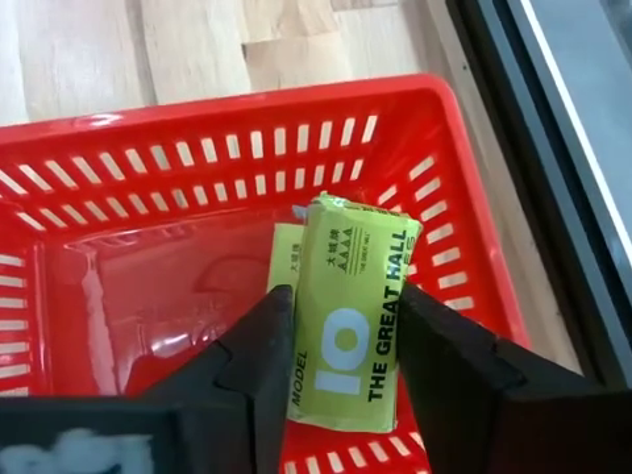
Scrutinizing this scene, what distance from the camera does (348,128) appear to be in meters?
0.16

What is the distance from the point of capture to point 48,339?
145mm

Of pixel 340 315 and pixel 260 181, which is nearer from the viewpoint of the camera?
pixel 340 315

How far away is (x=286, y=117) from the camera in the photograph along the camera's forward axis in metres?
0.12

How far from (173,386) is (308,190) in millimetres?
110

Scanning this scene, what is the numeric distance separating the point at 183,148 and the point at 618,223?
0.16 meters

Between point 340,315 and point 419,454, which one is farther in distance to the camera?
point 419,454

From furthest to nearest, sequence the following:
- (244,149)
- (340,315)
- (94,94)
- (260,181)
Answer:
(94,94) > (260,181) > (244,149) > (340,315)

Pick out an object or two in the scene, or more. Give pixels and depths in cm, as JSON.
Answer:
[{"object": "stapler", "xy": [350, 310], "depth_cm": 10.4}]

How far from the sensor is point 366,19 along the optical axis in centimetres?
19.2

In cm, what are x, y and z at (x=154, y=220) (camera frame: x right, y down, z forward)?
(-5.9, -0.6, 15.5)

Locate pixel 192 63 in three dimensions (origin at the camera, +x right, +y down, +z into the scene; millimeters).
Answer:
(-52, -72, 178)

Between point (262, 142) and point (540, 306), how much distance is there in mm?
125

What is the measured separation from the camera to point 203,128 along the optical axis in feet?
0.38

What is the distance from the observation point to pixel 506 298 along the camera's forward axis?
11.3cm

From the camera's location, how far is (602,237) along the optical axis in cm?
16.2

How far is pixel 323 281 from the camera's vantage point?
0.342 feet

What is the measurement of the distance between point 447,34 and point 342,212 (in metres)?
0.14
